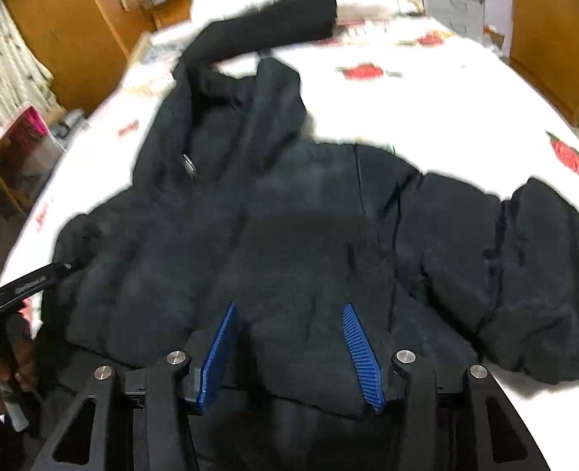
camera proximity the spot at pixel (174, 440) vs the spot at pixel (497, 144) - The spot at pixel (174, 440).
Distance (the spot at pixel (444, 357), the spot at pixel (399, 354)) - 0.071 m.
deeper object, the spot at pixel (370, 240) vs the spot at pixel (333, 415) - The spot at pixel (370, 240).
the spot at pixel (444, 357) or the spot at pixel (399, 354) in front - The spot at pixel (399, 354).
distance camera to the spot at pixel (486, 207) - 0.152 m.
